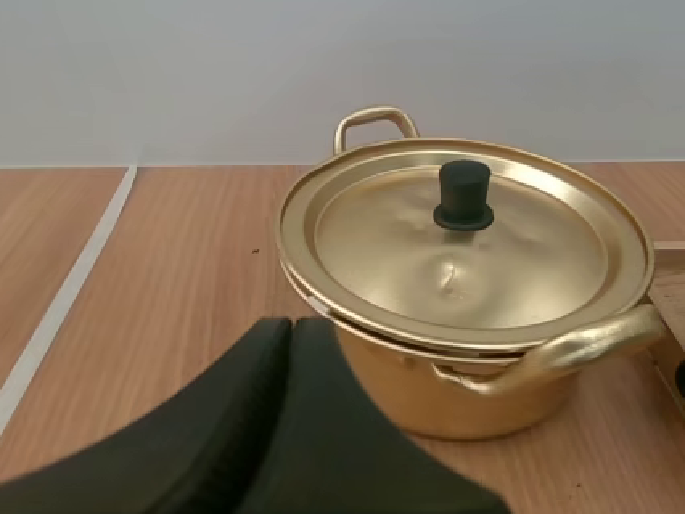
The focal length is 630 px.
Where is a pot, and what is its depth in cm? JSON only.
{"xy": [476, 272], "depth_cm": 26.1}
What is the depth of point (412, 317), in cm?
24.4
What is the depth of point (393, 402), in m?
0.27
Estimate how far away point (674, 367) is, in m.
0.30
